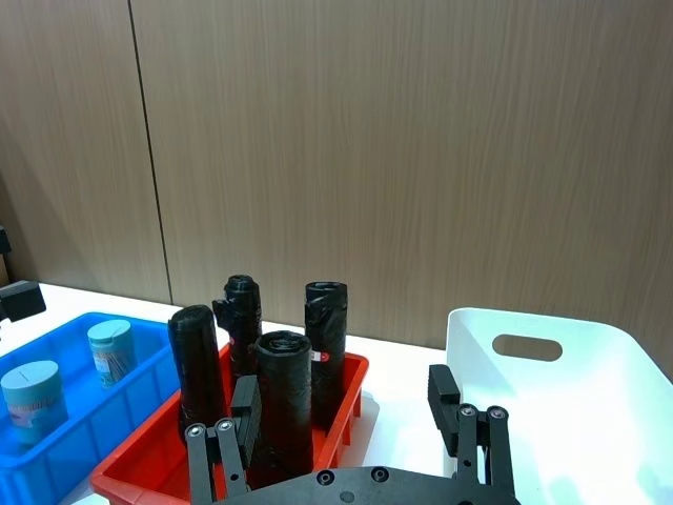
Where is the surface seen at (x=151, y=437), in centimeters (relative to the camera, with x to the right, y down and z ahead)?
(-16.7, 16.8, 37.6)

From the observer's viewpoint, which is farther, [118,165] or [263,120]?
[118,165]

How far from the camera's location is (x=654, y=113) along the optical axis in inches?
17.63

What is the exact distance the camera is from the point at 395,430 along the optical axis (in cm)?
46.6

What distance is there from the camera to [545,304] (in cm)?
55.3

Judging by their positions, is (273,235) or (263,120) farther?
(273,235)

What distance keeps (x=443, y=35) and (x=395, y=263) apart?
30.1 cm

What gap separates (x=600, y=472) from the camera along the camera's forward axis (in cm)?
40.4

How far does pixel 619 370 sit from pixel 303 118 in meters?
0.490

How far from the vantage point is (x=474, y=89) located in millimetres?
499

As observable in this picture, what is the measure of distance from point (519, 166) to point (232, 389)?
0.442m

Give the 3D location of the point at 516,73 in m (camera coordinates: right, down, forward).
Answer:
(0.213, -0.210, 0.479)

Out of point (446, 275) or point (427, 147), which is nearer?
point (427, 147)

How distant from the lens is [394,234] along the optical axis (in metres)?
0.591

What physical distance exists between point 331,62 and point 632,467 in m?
0.560

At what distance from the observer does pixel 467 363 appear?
513 mm

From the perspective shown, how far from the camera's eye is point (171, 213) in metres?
0.693
